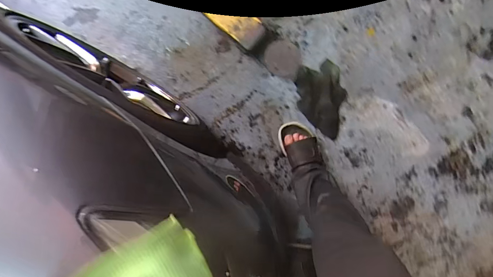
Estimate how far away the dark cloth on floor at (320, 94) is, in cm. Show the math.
Opposite edges: (310, 68), (332, 139)
Physical span ~ 25.0 cm
Span in pixels = sqrt((332 - 310)**2 + (139 - 68)**2) = 74 px
Focal length ~ 320 px
Depth = focal length * physical span / span in pixels = 320 * 25.0 / 74 = 108.1 cm
